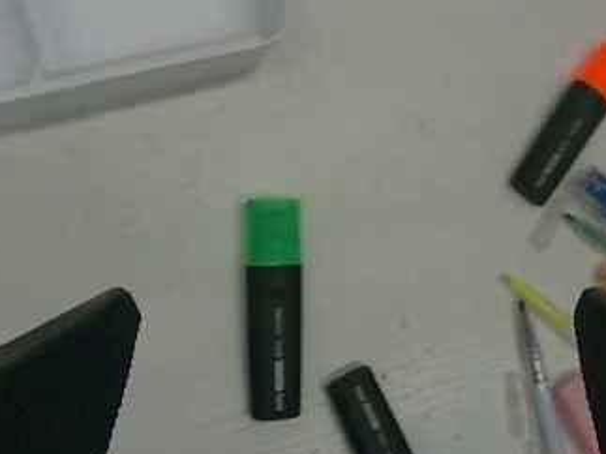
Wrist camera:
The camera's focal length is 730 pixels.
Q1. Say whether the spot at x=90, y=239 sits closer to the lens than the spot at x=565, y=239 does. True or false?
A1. true

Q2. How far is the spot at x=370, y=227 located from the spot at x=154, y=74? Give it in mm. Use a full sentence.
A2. The straight-line distance between the spot at x=370, y=227 and the spot at x=154, y=74 is 130 millimetres.

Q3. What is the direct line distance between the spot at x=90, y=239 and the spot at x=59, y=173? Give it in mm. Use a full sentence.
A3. In the real scene, the spot at x=90, y=239 and the spot at x=59, y=173 are separated by 33 millimetres, point to point.

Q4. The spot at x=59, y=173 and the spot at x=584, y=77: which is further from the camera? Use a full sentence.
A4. Measured from the camera, the farther of the spot at x=59, y=173 and the spot at x=584, y=77 is the spot at x=584, y=77.

